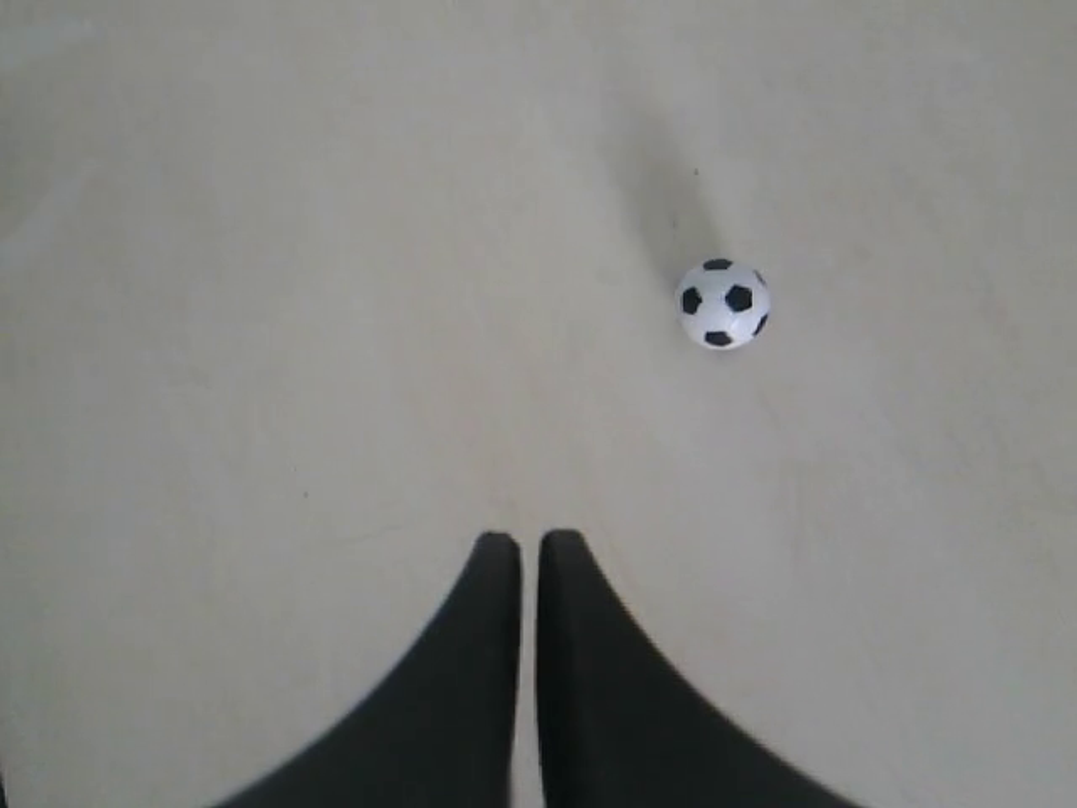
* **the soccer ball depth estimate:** 31 centimeters
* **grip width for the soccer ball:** 3 centimeters
